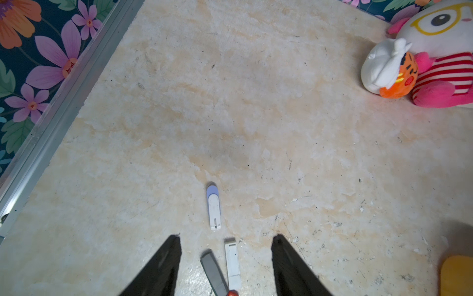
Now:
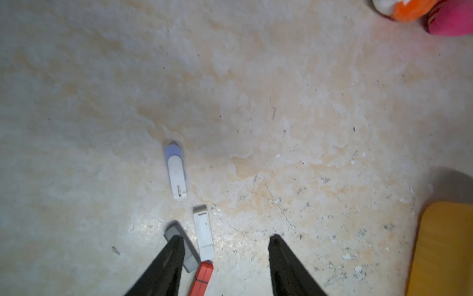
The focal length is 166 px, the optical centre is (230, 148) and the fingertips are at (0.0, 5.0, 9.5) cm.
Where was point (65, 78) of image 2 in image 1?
[145, 135]
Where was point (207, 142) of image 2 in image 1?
[237, 185]
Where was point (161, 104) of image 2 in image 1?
[206, 155]
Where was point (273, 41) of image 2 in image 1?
[288, 112]
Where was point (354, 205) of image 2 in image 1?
[367, 251]
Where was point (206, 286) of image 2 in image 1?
out of view
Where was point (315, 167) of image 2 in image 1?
[327, 212]
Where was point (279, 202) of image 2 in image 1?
[297, 241]
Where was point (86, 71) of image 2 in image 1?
[158, 131]
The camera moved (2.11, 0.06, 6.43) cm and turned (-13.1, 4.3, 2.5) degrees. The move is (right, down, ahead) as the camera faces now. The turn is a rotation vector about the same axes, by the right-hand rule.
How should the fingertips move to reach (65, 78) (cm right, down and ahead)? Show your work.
Match in image 1: (145, 135)
Lens distortion: small
With the camera's turn undone = (145, 135) rotated by (13.1, -4.3, -2.5) degrees = (123, 98)
Shift in x = 123 - 65 = 58 px
Pixels from centre = 123 - 230 = -107 px
Depth = (focal length * move right - pixels from centre * move ahead) / shift = (166 * 2.11 - (-107) * 6.43) / 58 = (350.26 - (-688.01)) / 58 = 1038.27 / 58 = 17.9 cm
Right of the camera ~ -17.9 cm
Down from the camera ~ -7.2 cm
From the fingertips = (right, down, depth) - fingertips = (-17.9, -7.2, 17.9) - (0.0, 5.0, 9.5) = (-17.9, -12.2, 8.4) cm
Is that point where the fingertips would close? no
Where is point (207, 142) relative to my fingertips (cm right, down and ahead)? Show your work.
Match in image 1: (237, 185)
Lens distortion: small
With the camera's turn undone = (237, 185) rotated by (13.1, -4.3, -2.5) degrees = (225, 146)
Shift in x = 225 - 207 = 18 px
Pixels from centre = 225 - 230 = -5 px
Depth = (focal length * move right - pixels from centre * move ahead) / shift = (166 * 2.11 - (-5) * 6.43) / 18 = (350.26 - (-32.15)) / 18 = 382.41 / 18 = 21.2 cm
Right of the camera = (x - centre x) * depth / focal length = (207 - 230) * 21.2 / 166 = -2.9 cm
Down from the camera = (y - centre y) * depth / focal length = (142 - 148) * 21.2 / 166 = -0.8 cm
From the fingertips = (right, down, depth) - fingertips = (-2.9, -0.8, 21.2) - (0.0, 5.0, 9.5) = (-2.9, -5.8, 11.7) cm
Is that point where the fingertips would close? no
